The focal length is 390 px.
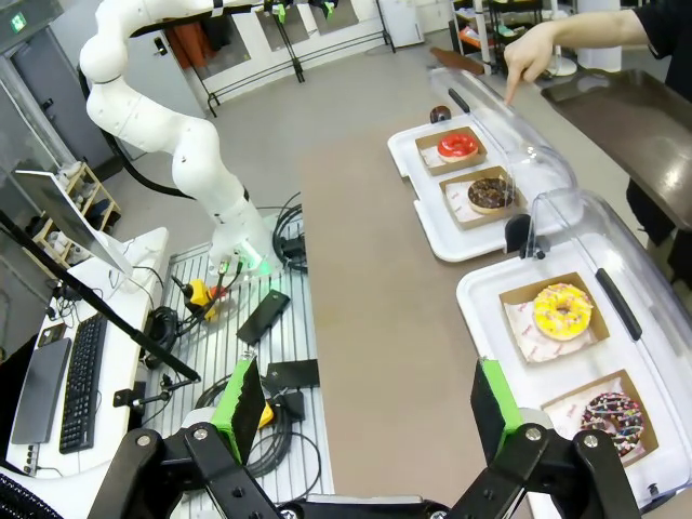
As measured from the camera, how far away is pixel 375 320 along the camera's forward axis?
66.5 cm

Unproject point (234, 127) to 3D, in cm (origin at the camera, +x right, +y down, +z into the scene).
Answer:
(-107.9, -136.0, 350.5)

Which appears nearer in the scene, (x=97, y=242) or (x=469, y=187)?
(x=469, y=187)

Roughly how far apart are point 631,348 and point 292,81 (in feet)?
13.47

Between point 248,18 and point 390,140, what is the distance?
359.1 centimetres

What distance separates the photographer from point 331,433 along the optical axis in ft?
1.83

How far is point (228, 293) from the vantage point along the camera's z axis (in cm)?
102.4

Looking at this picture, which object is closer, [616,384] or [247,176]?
[616,384]

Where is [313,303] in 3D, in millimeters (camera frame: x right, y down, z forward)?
(-62, 65, 728)

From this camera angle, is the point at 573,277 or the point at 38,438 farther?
the point at 38,438

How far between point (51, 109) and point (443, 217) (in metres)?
4.94

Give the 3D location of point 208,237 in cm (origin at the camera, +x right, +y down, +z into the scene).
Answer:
(-93.1, -20.8, 252.9)

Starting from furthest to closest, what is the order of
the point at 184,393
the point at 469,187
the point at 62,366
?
1. the point at 62,366
2. the point at 184,393
3. the point at 469,187

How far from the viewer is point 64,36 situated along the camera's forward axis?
284.9 centimetres

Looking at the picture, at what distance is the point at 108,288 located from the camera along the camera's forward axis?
1122 mm

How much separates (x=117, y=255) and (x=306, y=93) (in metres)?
3.02

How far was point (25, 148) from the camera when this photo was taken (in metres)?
3.00

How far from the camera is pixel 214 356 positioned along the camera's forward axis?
90.8 cm

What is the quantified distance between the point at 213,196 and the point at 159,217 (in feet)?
7.90

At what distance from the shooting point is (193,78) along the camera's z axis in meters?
3.81

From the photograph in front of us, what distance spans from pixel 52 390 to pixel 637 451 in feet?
4.43

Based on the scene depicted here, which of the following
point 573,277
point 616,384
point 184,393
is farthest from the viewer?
point 184,393

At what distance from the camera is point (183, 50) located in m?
3.50
